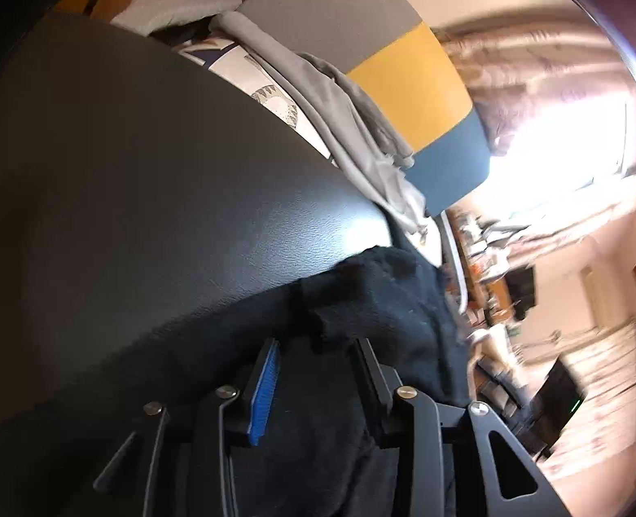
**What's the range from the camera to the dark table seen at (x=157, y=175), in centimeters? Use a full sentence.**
The camera sees the dark table seen at (x=157, y=175) at a depth of 11.5 cm.

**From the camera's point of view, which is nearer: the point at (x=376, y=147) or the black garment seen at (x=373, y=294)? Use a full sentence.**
Weighing the point at (x=376, y=147) against the black garment seen at (x=373, y=294) for camera distance, the nearer is the black garment seen at (x=373, y=294).

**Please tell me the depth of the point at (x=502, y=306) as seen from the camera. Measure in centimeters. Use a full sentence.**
The camera sees the point at (x=502, y=306) at a depth of 190.2 cm.

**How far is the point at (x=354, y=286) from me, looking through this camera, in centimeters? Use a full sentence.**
From the viewpoint of this photo, the point at (x=354, y=286) is 18.4 cm away.

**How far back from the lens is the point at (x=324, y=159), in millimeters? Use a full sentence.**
Seen from the camera, the point at (x=324, y=159) lies at a depth of 277 mm.

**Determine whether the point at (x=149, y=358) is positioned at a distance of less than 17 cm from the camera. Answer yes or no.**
Yes.

